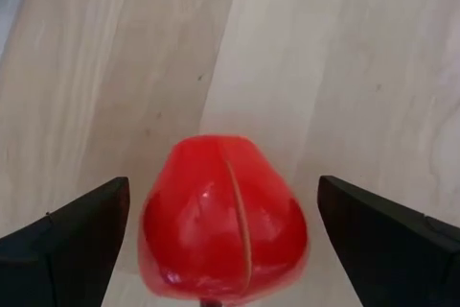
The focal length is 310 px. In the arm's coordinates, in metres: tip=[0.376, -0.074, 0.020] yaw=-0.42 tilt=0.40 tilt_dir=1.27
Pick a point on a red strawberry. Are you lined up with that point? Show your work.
Red strawberry: at (222, 220)
Where the gripper would land: (223, 189)
Gap right in the image ~ -0.001 m
Gap up in the image ~ -0.005 m
Image right, in the arm's axes = (cos(yaw), sin(yaw)) = (cos(-0.42), sin(-0.42)) = (0.913, -0.408)
Image up, in the arm's axes = (-sin(yaw), cos(yaw)) = (0.408, 0.913)
Move = gap right * image right + gap up * image up = -0.001 * (0.913, -0.408) + (-0.005) * (0.408, 0.913) = (-0.003, -0.004) m
Target = tip + move = (0.376, -0.074) + (-0.003, -0.004) = (0.373, -0.078) m
Distance to move = sqrt((-0.003)**2 + (-0.004)**2) = 0.005 m
Lined up (within 0.02 m)? 0.005 < 0.02, so yes
